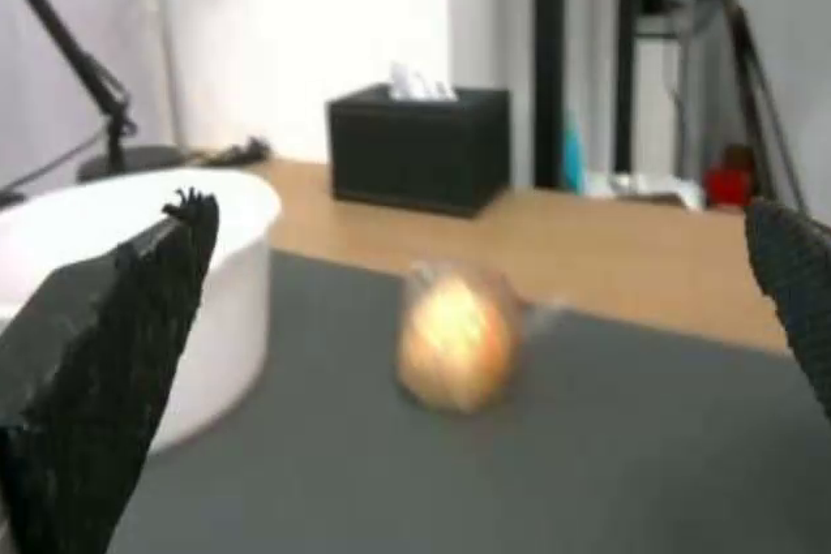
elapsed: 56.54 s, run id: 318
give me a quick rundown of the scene A blurry view over a wooden desk with a dark grey mat, with dark gripper fingers at the left and right edges. A round, yellow-orange item that looks wrapped in clear plastic sits on the mat, with a white tub to its left. Behind them are a black tissue box, a lamp base and some clutter.
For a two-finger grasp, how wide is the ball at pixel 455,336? 8.2 centimeters
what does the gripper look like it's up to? probably picking up the round orange item
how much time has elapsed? 56.54 s have elapsed.
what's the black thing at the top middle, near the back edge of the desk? a tissue box
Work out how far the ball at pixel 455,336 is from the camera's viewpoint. 41.5 centimeters
